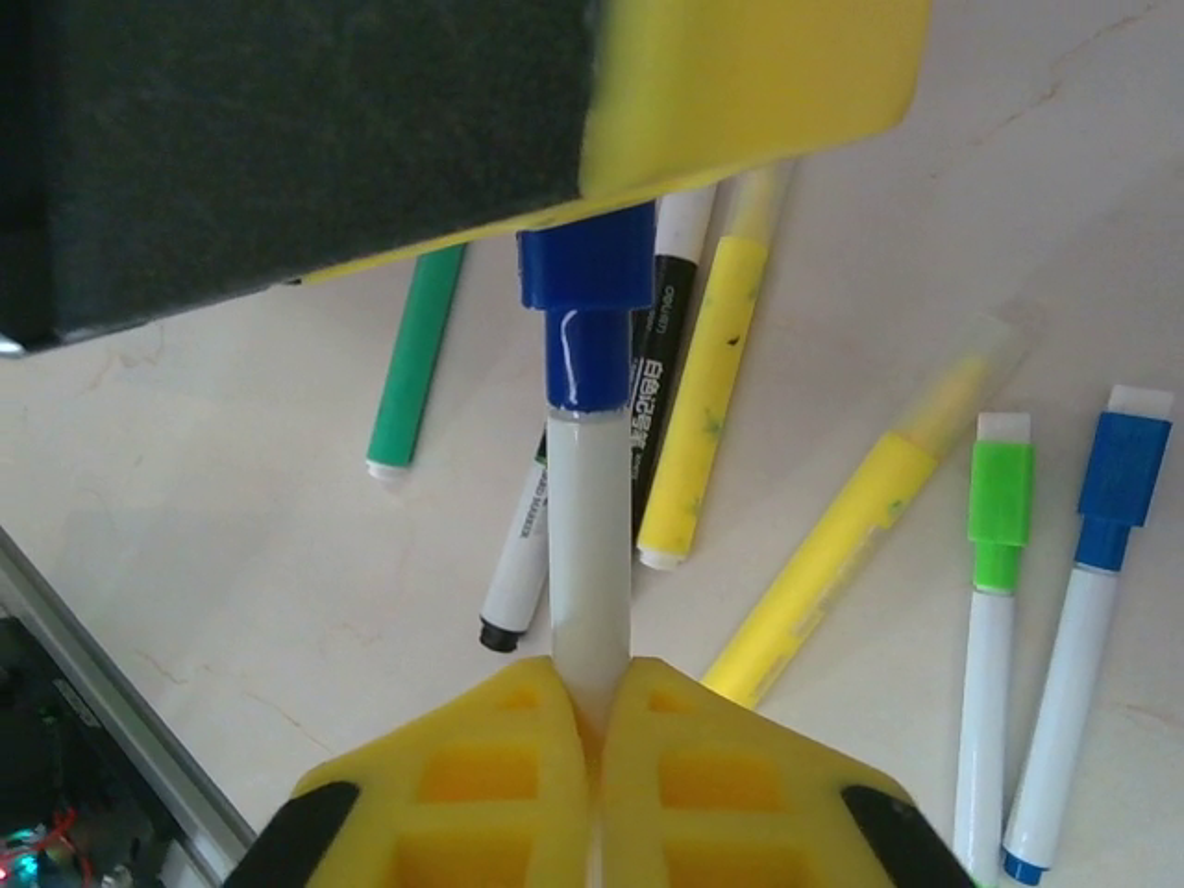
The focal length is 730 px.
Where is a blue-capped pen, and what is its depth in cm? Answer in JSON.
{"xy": [1120, 481], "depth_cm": 15.8}
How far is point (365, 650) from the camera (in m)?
0.28
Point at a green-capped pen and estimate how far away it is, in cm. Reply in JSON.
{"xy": [999, 500], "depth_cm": 16.9}
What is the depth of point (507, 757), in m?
0.07
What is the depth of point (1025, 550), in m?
0.17
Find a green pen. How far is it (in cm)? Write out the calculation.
Position in the image: (415, 352)
Opposite edges: (392, 354), (437, 365)
Size in pixels = √((437 − 392)² + (365 − 354)²) = 46 px
Real size ≈ 1.7 cm
Depth = focal length × real size / size in pixels = 730 × 1.7 / 46 = 27.0 cm
